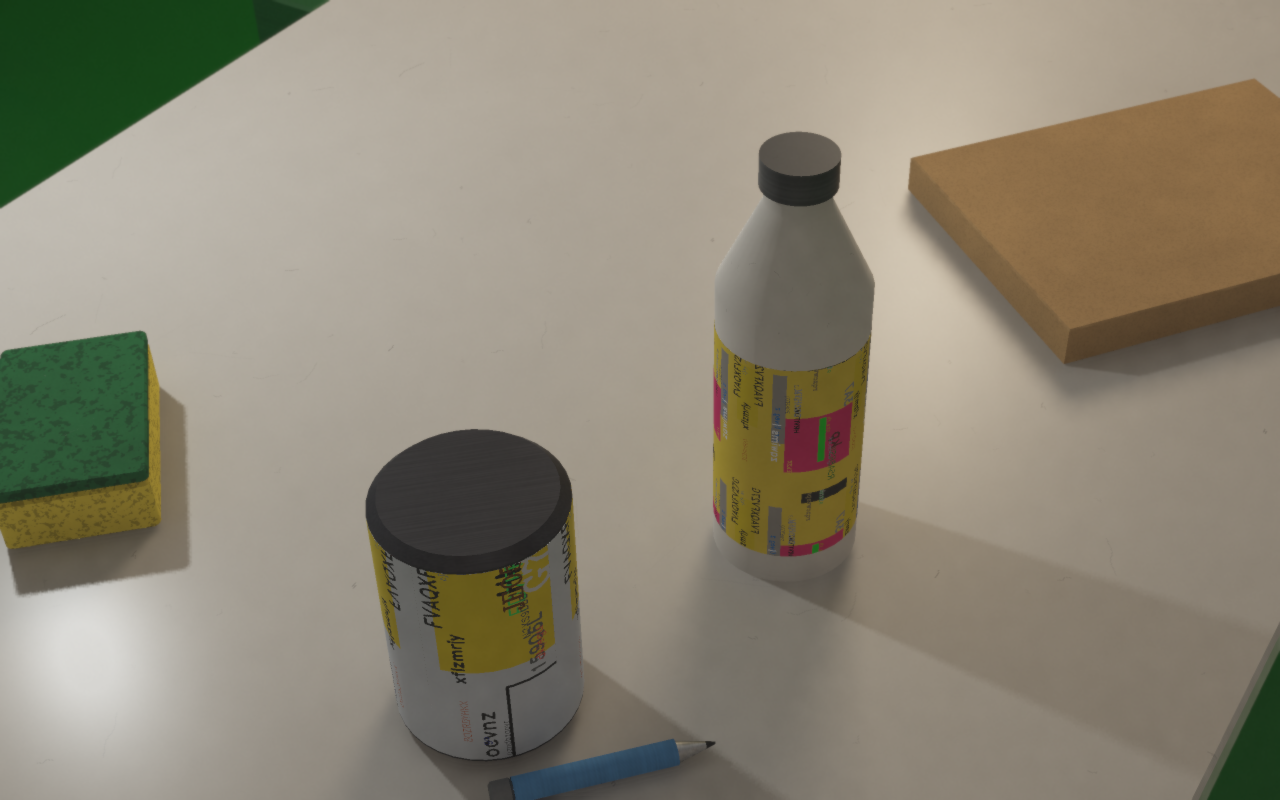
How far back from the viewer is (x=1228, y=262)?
0.88 metres

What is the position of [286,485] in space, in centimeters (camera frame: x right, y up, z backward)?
(-15.9, -3.8, -80.2)

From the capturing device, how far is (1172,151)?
95.7 cm

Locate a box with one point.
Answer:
[1122, 217]

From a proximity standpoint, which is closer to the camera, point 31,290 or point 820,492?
point 820,492

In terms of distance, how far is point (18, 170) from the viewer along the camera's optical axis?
229.1cm

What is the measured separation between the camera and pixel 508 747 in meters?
0.67

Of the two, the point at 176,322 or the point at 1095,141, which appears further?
the point at 1095,141

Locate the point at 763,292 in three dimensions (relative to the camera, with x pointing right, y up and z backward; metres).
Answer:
(0.046, 0.040, -0.663)

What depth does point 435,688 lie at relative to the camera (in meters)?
0.65

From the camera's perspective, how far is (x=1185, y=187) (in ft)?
3.05

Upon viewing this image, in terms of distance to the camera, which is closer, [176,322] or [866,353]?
[866,353]

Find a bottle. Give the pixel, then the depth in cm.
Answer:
[791, 371], 67.6 cm

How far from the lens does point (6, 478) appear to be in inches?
29.91

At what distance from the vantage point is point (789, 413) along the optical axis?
0.69 metres

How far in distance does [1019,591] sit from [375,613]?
268 millimetres

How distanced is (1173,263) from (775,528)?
282mm

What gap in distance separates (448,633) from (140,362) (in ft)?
0.87

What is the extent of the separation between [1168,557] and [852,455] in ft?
0.49
